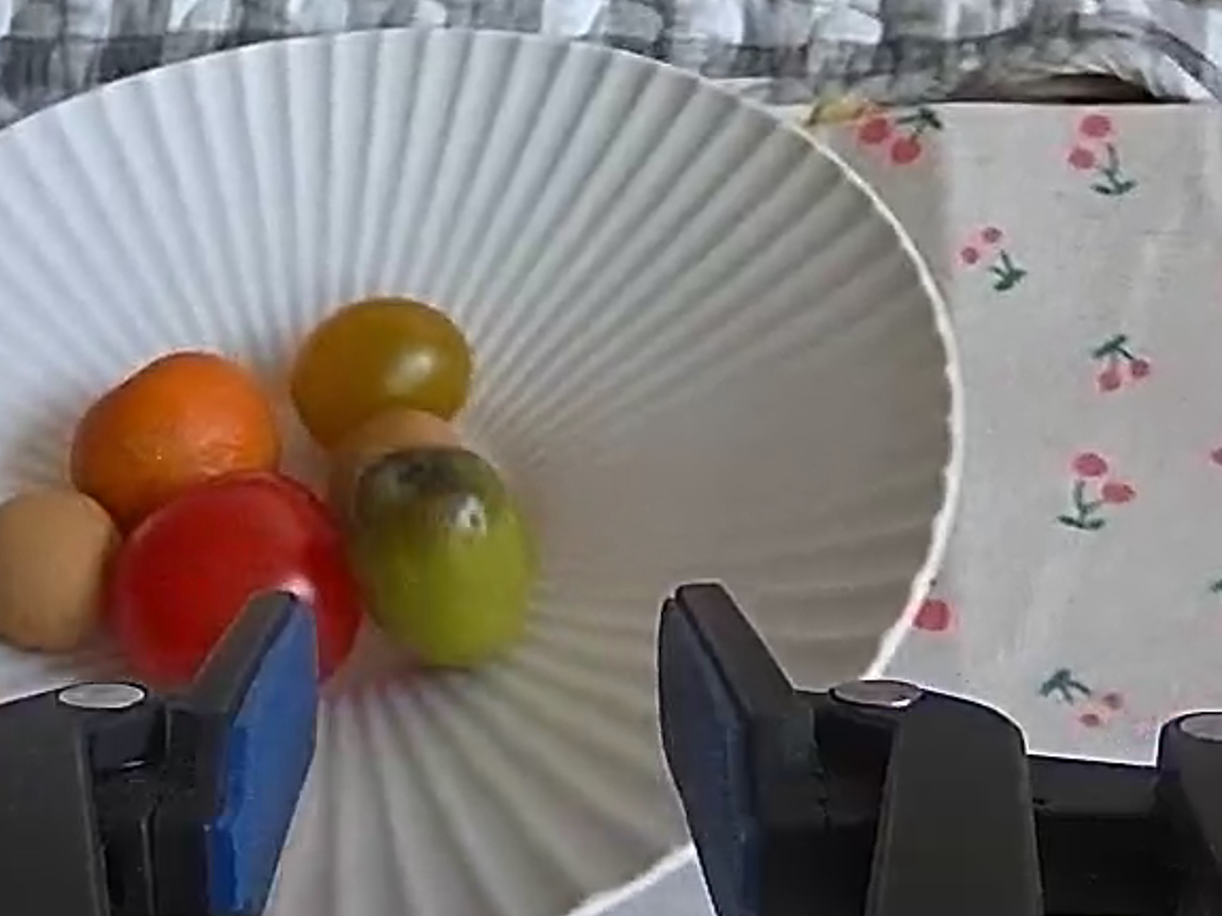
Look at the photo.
Q: In the photo, is the red tomato seen at (245, 536) right or left of the bowl seen at (717, 372)?
A: Left
Q: Someone wants to drag the red tomato seen at (245, 536) to the green fruit seen at (434, 536). Do they drag it right or left in the picture?
A: Right
Q: In this wrist-camera shot, is the bowl seen at (717, 372) to the right or the left of the orange seen at (185, 421)?
A: Right
